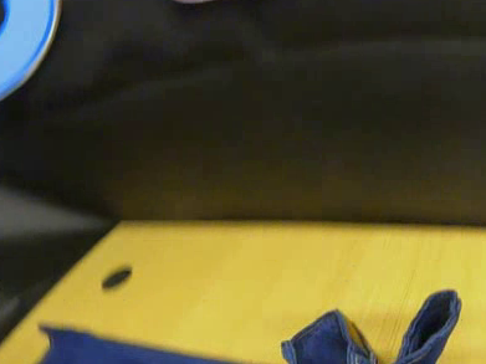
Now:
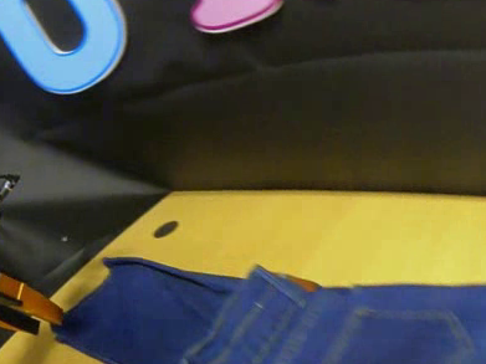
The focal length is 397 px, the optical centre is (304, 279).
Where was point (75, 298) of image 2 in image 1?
out of view
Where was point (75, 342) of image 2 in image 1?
out of view
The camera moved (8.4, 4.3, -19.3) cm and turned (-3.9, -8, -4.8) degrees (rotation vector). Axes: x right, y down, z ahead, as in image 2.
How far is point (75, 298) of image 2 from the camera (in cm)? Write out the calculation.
Match in image 1: out of view, so can't triangulate
Depth ≈ 67.2 cm
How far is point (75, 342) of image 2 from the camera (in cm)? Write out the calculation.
Match in image 1: out of view, so can't triangulate
Depth ≈ 53.9 cm
